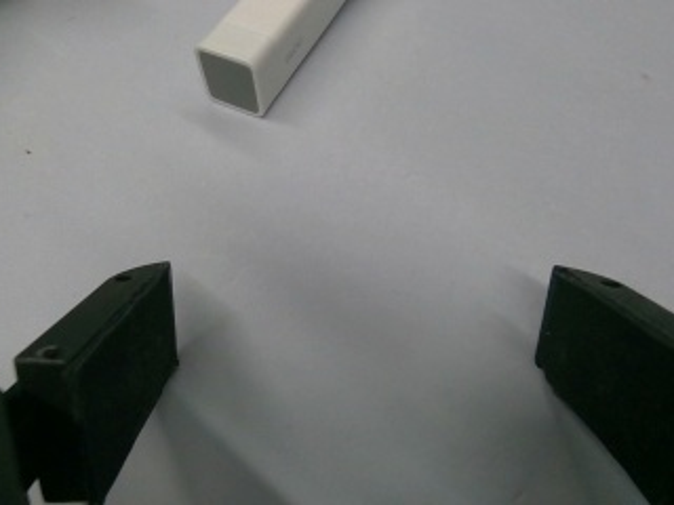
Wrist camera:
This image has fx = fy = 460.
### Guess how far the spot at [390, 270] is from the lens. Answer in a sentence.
I'd estimate 11.2 centimeters.

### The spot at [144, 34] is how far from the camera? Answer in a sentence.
Its depth is about 15.1 centimeters.

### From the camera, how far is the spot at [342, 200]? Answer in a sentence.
Its depth is about 12.1 centimeters.

